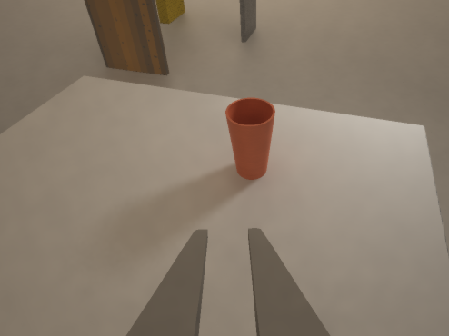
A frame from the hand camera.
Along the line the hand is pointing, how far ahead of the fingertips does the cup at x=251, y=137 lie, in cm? The cup at x=251, y=137: 26.3 centimeters.
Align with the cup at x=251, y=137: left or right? Right for the cup at x=251, y=137.
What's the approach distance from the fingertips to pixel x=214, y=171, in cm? About 32.6 centimeters along the axis.
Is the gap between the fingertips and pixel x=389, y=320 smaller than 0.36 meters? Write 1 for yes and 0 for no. 1
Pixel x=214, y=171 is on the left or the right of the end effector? My answer: left.
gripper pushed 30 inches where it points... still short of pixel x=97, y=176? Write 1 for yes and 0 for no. 0
